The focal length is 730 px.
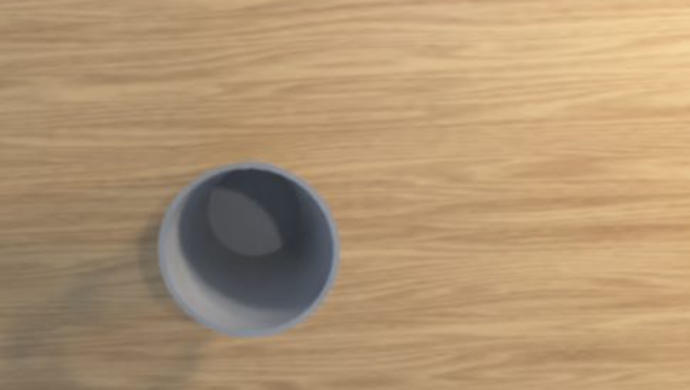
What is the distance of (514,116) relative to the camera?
1.475 feet

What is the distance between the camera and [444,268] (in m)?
0.46

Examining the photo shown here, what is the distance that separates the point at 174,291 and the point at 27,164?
0.15 meters

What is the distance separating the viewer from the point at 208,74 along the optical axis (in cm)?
42.7

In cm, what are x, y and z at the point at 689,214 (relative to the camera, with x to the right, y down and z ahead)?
(21.3, 1.3, 47.2)

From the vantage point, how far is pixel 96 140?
0.43 meters

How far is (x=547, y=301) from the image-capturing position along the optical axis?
47.5cm

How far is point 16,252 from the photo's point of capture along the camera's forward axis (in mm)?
436

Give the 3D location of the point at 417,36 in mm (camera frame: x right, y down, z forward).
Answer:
(41, -92, 435)

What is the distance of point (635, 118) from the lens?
457 mm

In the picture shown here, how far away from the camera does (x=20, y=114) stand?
1.380ft

